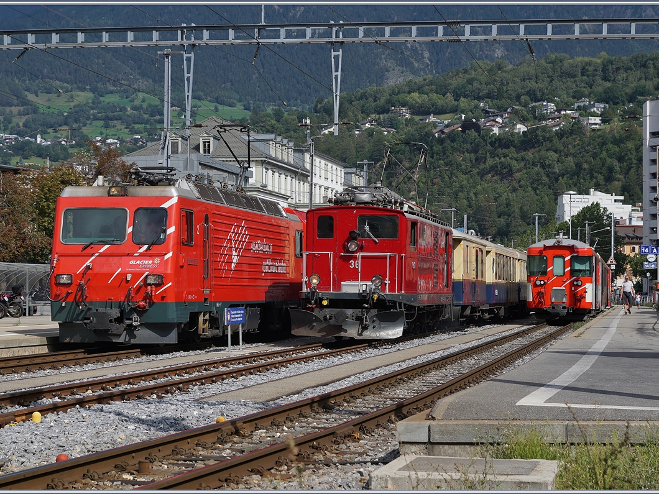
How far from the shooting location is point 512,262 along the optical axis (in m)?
39.5

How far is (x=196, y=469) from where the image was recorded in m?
6.70

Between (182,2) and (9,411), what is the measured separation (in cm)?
562

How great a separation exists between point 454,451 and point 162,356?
10949 mm

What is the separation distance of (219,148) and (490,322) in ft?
158

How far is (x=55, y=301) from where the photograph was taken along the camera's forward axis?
54.3ft

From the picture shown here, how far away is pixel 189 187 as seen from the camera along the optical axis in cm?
1742

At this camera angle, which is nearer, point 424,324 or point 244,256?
point 244,256

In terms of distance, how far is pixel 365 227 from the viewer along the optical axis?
781 inches

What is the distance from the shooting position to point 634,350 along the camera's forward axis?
1813 cm

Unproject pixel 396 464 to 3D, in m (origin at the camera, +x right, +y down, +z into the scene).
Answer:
(0.54, 1.74, 6.47)

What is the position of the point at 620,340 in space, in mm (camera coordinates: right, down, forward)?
(7881, 2523, 21865)

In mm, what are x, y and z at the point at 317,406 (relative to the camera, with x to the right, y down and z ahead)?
(-156, 2044, 10359)

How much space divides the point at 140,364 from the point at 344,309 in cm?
537

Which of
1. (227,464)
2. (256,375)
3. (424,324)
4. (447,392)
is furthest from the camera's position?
(424,324)

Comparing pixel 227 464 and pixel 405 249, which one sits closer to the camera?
pixel 227 464

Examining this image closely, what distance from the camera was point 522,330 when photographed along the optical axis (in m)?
27.9

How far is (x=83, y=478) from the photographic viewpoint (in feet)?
22.1

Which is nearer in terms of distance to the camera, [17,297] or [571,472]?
[571,472]

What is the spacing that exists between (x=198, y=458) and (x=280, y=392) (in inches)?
176

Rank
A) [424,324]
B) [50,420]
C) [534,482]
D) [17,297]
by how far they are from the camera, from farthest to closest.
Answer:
[17,297] > [424,324] > [50,420] > [534,482]

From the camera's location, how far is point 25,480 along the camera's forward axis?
634 centimetres

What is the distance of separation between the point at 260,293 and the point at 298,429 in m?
12.2
